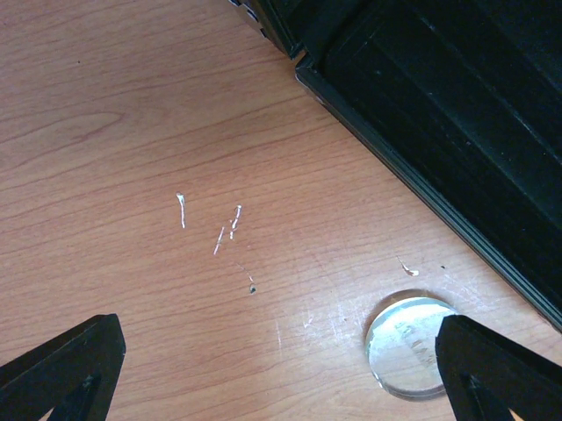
To line up with the case near (445,85), the gripper must shift right.
Only counting the approach direction, the case near (445,85) is forward of the fingertip plane by 0.11 metres.
In the camera picture, the jaws need to travel toward the case near (445,85) by going up.
